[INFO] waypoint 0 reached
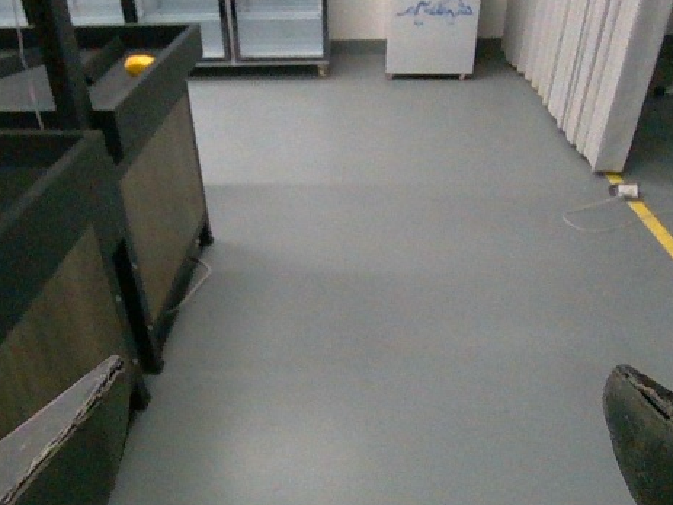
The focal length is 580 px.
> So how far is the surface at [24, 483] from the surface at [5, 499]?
0.3 centimetres
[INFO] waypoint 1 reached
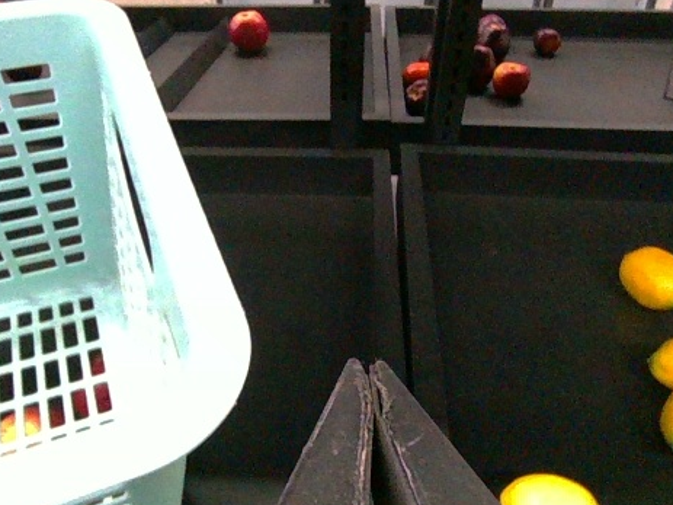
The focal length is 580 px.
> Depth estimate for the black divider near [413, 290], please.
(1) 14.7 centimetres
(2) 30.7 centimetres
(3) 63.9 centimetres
(3)
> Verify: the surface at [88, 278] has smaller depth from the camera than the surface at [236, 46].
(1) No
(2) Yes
(2)
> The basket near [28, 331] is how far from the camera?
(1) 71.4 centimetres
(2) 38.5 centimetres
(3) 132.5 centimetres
(2)
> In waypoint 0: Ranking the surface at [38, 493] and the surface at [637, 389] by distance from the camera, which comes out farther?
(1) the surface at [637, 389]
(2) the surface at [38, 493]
(1)
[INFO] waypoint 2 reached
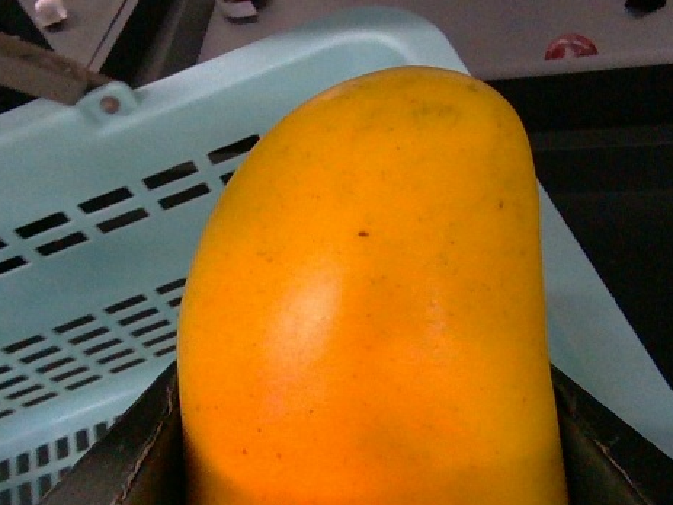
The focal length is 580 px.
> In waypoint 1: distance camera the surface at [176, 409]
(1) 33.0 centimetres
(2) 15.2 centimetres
(2)
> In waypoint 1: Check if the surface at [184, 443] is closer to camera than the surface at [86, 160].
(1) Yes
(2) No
(1)
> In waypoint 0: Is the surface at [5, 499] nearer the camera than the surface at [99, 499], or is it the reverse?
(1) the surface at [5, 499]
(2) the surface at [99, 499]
(1)
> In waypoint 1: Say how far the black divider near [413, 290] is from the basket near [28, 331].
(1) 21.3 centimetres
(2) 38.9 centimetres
(2)
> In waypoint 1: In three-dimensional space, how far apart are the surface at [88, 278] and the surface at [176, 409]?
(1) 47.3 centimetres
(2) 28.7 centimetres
(2)
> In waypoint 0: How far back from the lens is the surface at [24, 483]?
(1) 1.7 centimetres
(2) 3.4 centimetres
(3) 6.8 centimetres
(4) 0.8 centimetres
(3)
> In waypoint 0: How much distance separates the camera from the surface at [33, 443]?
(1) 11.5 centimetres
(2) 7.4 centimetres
(2)
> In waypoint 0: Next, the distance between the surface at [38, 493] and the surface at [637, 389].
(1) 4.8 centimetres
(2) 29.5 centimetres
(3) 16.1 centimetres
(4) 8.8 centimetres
(4)
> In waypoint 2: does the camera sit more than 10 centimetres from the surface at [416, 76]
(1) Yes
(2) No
(2)
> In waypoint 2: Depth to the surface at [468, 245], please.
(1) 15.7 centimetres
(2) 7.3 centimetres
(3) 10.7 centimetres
(2)
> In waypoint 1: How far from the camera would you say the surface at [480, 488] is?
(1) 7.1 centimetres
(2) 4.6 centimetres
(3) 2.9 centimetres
(1)
